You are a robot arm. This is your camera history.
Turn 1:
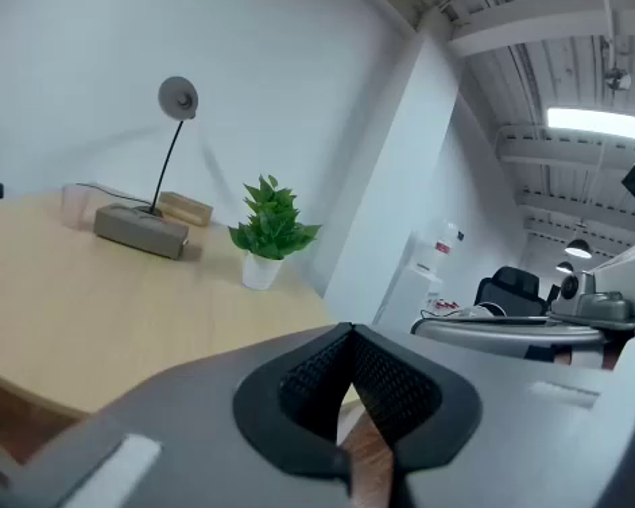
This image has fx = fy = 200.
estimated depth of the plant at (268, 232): 479 mm
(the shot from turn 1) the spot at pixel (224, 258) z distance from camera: 624 mm
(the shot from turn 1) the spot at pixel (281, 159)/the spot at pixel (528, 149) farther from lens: The spot at pixel (528, 149)
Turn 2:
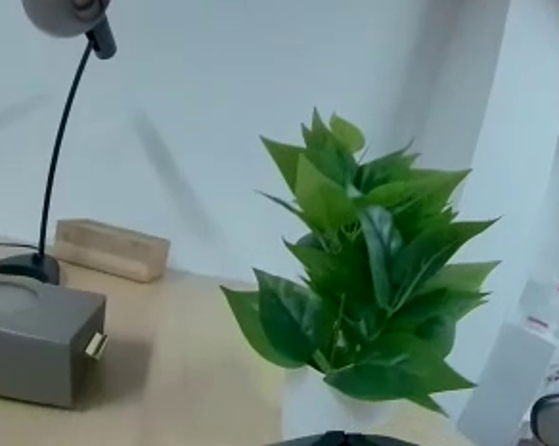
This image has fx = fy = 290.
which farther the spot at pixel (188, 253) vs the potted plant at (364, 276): The spot at pixel (188, 253)
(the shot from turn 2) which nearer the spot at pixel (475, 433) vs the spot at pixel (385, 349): The spot at pixel (385, 349)
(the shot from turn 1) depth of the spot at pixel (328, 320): 526 mm
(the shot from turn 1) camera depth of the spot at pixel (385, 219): 1159 mm
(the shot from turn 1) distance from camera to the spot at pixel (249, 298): 480 mm
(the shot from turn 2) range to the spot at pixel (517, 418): 784 mm
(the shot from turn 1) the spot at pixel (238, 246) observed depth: 485 mm
